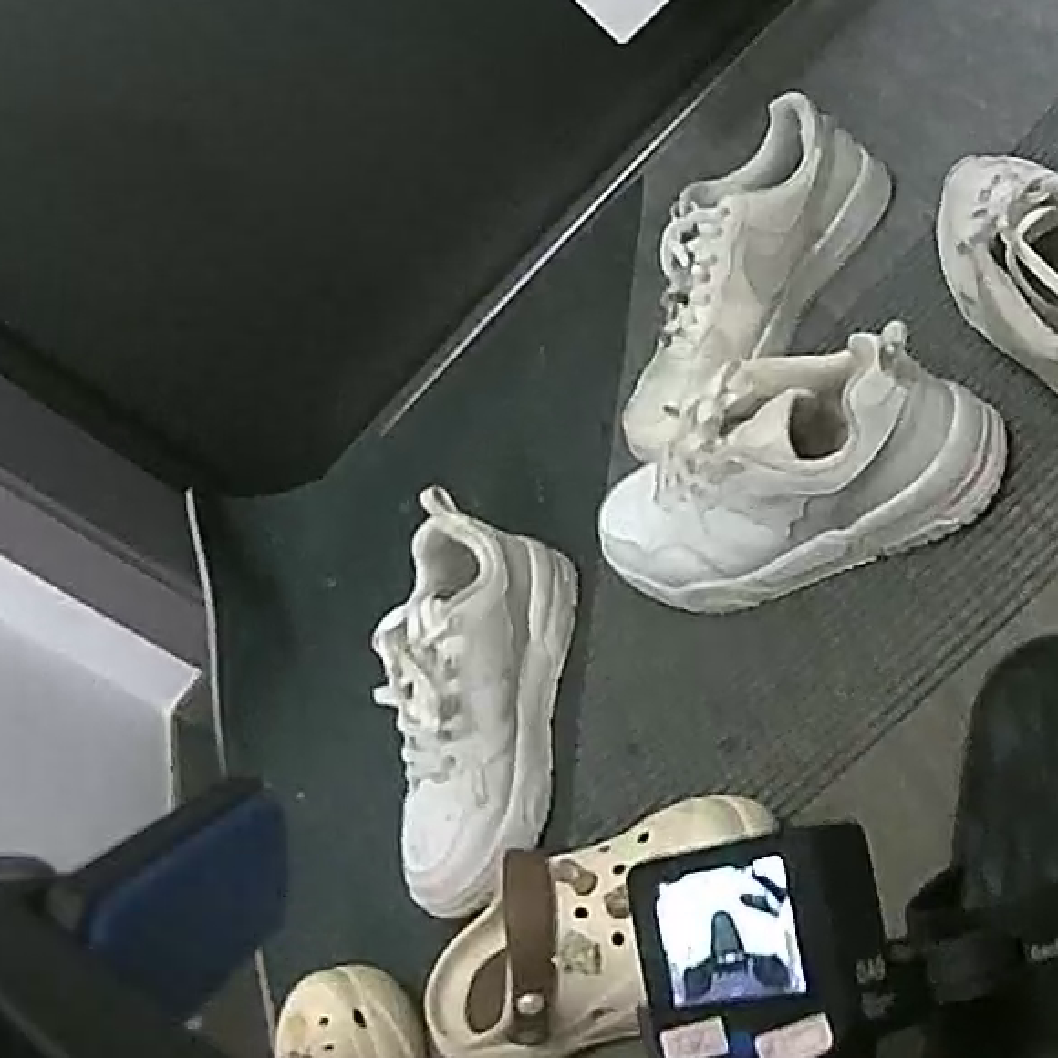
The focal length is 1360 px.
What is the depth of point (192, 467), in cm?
125.0
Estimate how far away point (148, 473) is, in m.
1.21
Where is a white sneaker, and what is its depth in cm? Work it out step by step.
Position in the image: (754, 238)
Opposite edges: (622, 415), (838, 128)
Apparent size = √((838 - 622)² + (415 - 128)²) = 359 px
Physical size ≈ 24.8 cm
Depth = focal length · physical size / apparent size = 1360 · 24.8 / 359 = 93.9 cm
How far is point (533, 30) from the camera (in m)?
1.14
